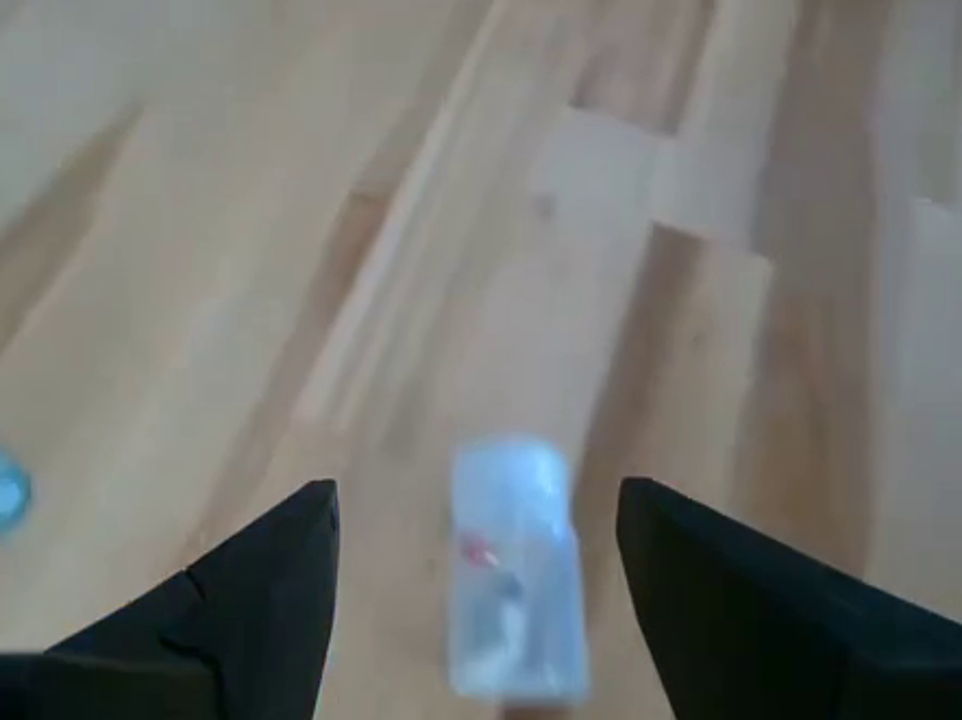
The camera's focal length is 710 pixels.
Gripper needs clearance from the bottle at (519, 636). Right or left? Left.
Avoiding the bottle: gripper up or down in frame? Up.
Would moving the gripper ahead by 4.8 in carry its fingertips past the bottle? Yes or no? Yes.
